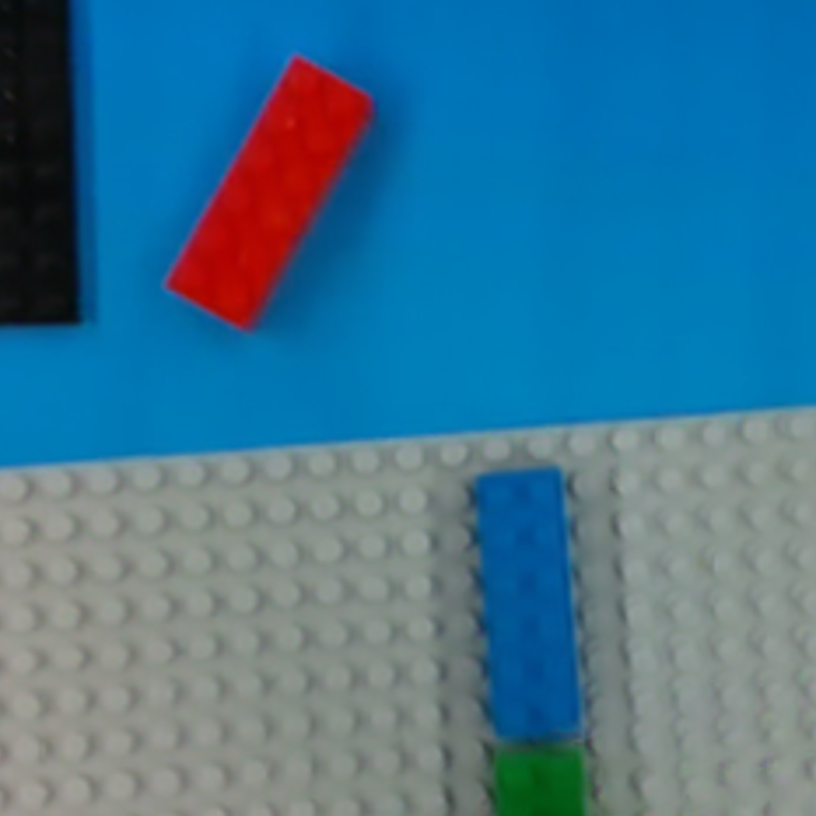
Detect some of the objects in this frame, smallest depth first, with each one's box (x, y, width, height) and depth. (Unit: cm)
blue toy brick: [473, 466, 112, 276], 28.2 cm
red toy brick: [168, 60, 203, 269], 28.5 cm

